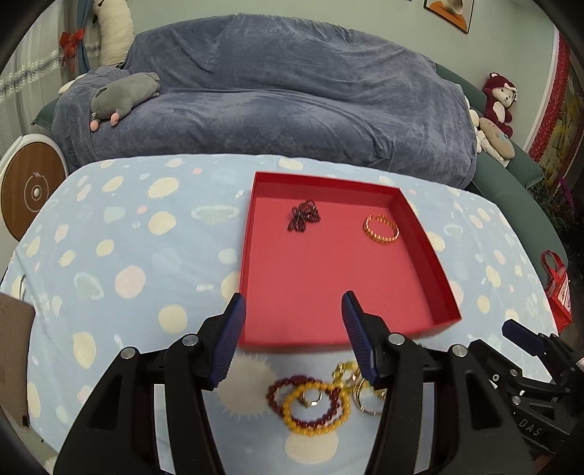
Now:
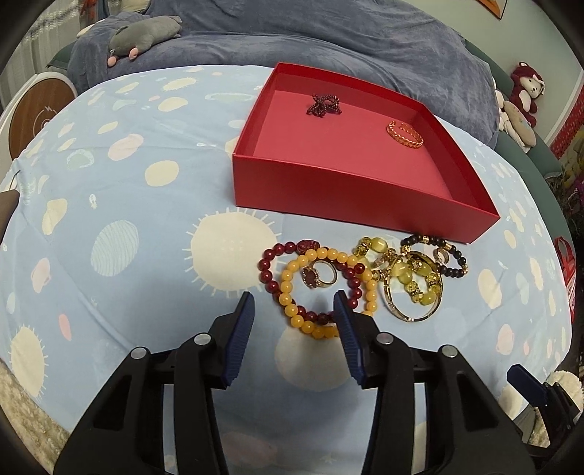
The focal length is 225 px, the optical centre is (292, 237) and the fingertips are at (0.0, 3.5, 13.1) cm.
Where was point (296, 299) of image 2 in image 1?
[295, 416]
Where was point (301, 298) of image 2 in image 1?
[297, 415]
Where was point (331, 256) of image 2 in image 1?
[316, 386]
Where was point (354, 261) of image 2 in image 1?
[332, 386]
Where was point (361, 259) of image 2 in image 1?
[338, 383]
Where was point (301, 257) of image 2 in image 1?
[295, 391]
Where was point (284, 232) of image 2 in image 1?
[280, 370]
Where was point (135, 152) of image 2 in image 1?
[141, 292]
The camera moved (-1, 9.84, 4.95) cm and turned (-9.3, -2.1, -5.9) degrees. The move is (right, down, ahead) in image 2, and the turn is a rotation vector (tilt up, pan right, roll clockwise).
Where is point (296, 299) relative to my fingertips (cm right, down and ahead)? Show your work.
Match in image 1: (295, 416)
Lens distortion: too large to triangulate
Depth ≈ 13.7 cm
Right of the camera = (x - centre x) × depth / focal length = (296 - 292) × 13.7 / 225 = 0.2 cm
Down from the camera = (y - centre y) × depth / focal length = (299 - 237) × 13.7 / 225 = 3.8 cm
Offset = (right, down, depth) - fingertips = (0.2, 3.8, 13.7) - (0.0, 3.5, 13.1) = (0.2, 0.3, 0.6) cm
Between the fingers? maybe
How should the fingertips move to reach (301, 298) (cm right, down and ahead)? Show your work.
Match in image 1: (297, 415)
Lens distortion: too large to triangulate
Depth ≈ 13.7 cm
Right of the camera = (x - centre x) × depth / focal length = (301 - 292) × 13.7 / 225 = 0.5 cm
Down from the camera = (y - centre y) × depth / focal length = (298 - 237) × 13.7 / 225 = 3.7 cm
Offset = (right, down, depth) - fingertips = (0.5, 3.7, 13.7) - (0.0, 3.5, 13.1) = (0.5, 0.2, 0.6) cm
Between the fingers? maybe
